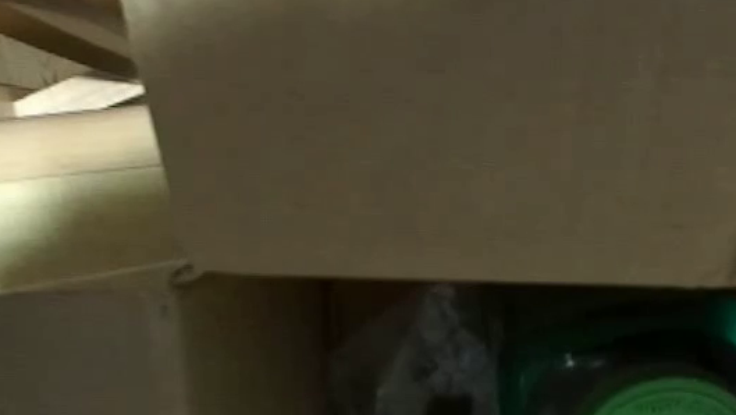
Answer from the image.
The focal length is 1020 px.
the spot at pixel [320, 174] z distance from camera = 211 millimeters
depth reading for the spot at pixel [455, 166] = 206 millimeters
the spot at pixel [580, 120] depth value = 197 millimeters
